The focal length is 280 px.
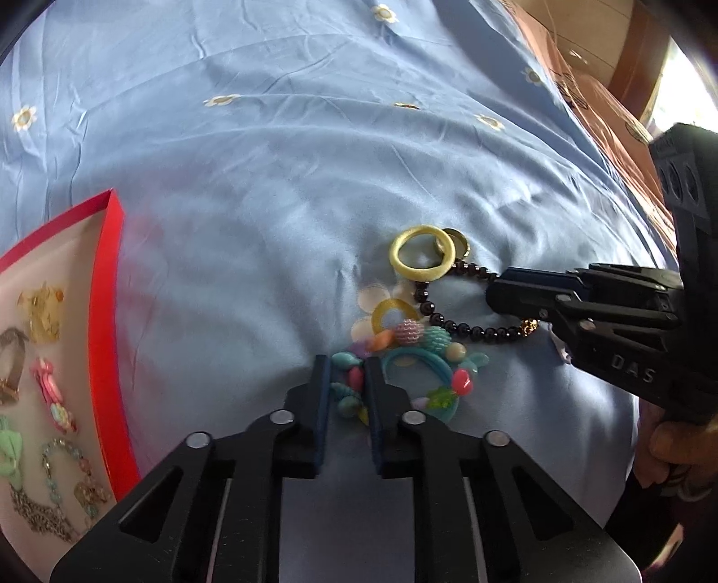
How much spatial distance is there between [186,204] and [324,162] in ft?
0.34

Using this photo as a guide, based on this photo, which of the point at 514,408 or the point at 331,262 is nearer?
the point at 514,408

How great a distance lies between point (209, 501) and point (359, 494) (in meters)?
0.06

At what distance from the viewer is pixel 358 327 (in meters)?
0.13

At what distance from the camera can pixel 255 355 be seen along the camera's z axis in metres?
0.12

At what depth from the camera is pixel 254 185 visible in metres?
0.17

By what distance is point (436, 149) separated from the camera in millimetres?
200

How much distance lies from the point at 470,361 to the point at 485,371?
0.033 ft

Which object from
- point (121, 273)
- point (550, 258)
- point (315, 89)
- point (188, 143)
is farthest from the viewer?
point (315, 89)

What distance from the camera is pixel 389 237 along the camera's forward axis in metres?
0.16

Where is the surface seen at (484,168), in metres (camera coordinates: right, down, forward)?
(0.118, -0.108, 0.198)

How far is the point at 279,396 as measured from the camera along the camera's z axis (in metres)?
0.11

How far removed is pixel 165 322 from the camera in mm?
122

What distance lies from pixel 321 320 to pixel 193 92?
0.34m

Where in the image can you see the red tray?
(106,314)

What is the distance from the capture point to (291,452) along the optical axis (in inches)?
2.55

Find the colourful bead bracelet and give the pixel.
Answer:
[404, 359]

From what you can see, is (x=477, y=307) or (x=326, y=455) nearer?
(x=326, y=455)

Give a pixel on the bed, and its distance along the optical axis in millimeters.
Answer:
(269, 180), 174 millimeters

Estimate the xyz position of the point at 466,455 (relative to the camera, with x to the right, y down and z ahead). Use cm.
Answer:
(3.2, 4.3, 6.0)
